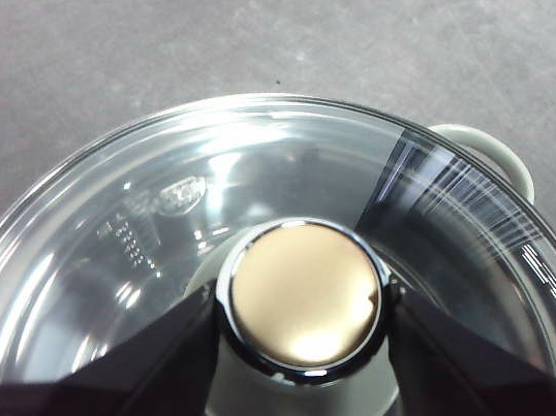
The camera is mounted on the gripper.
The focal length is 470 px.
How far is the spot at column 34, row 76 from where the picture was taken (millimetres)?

407 millimetres from the camera.

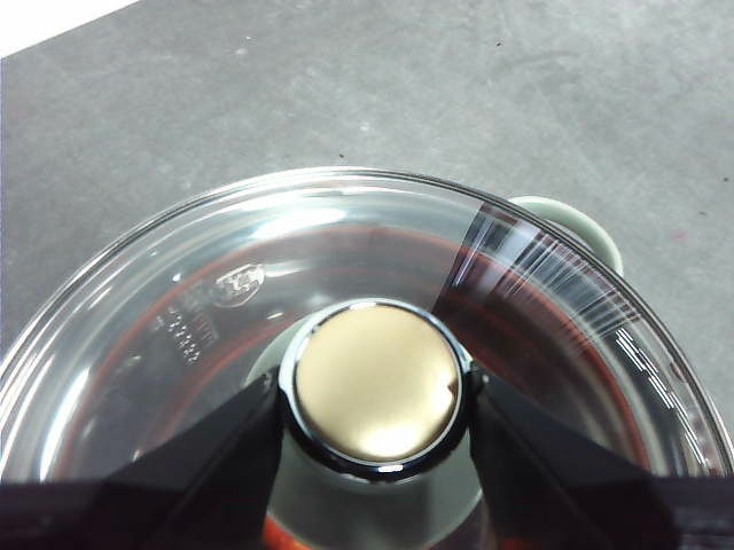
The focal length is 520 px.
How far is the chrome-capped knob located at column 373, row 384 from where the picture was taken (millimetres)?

114 millimetres from the camera.

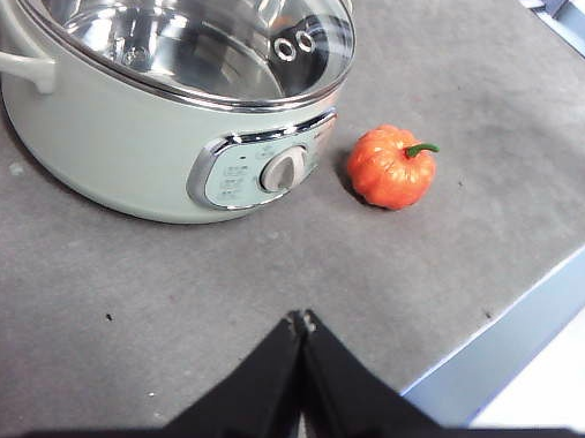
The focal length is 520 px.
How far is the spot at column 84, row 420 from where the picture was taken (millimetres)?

309 millimetres from the camera.

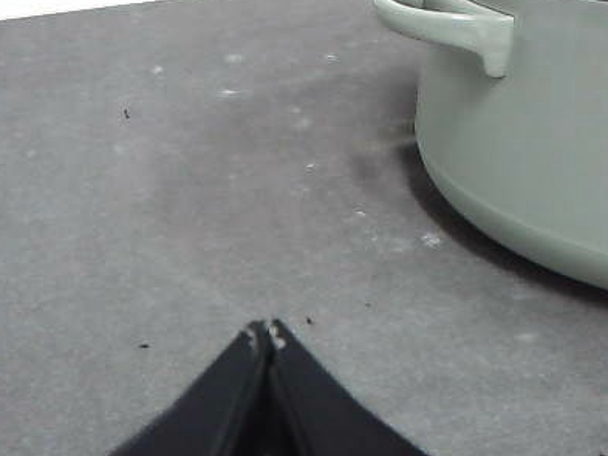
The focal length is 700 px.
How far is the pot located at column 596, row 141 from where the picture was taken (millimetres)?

267 millimetres from the camera.

